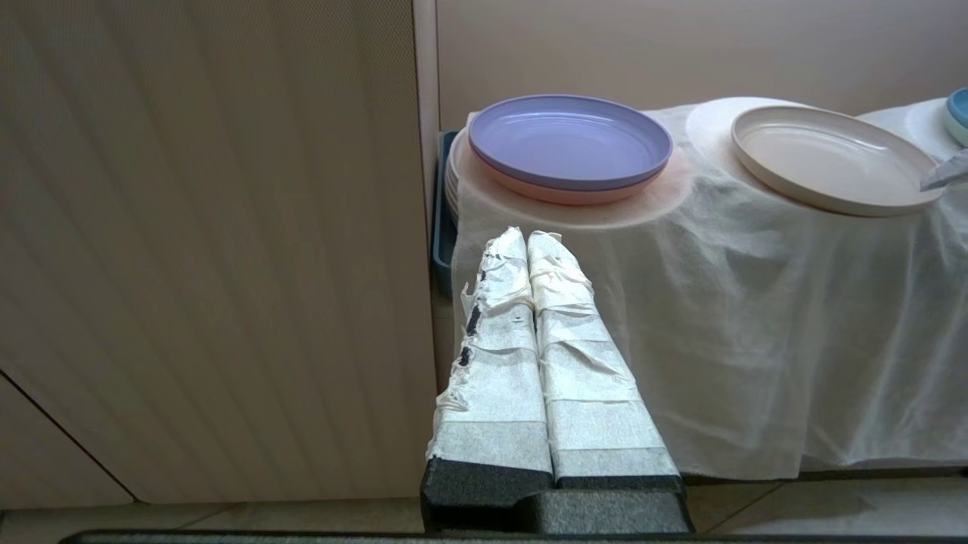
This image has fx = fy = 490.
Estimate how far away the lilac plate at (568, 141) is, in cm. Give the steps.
True span ≈ 19.2 cm
Opposite edges: (470, 128), (669, 156)
Span in the image = √((669 − 470)² + (156 − 128)²) = 201 px
Distance = focal length × true span / span in the image = 490 × 19.2 / 201 = 46.8 cm
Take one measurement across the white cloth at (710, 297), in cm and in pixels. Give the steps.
True span ≈ 42.1 cm
Opposite edges: (710, 103), (710, 474)
Span in the image = 474 − 103 = 371 px
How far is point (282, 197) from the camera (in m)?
0.33
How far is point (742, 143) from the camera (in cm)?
52.3
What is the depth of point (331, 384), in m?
0.47
